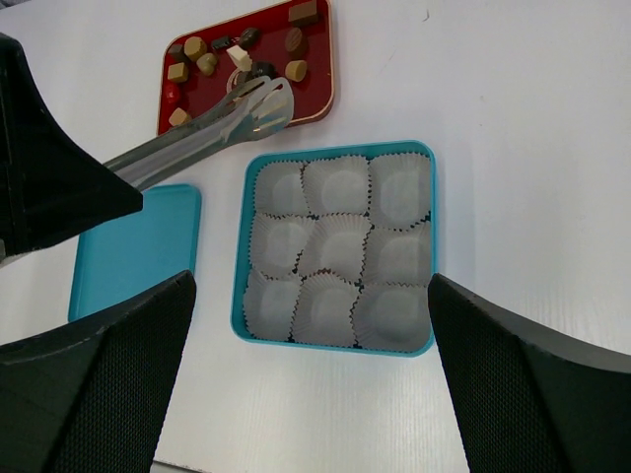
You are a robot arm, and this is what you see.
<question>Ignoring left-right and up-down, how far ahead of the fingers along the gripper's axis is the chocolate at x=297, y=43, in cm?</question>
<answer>37.8 centimetres</answer>
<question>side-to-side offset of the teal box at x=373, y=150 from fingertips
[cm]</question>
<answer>right 5.4 centimetres</answer>
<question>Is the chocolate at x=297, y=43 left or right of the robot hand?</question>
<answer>left</answer>
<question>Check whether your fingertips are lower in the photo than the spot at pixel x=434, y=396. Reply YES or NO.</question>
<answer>NO</answer>
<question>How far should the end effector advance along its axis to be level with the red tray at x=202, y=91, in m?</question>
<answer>0.389 metres</answer>
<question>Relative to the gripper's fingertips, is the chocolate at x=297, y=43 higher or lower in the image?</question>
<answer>higher</answer>
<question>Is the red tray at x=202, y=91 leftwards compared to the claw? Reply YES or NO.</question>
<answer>YES</answer>
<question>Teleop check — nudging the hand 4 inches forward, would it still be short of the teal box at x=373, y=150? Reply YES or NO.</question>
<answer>YES</answer>
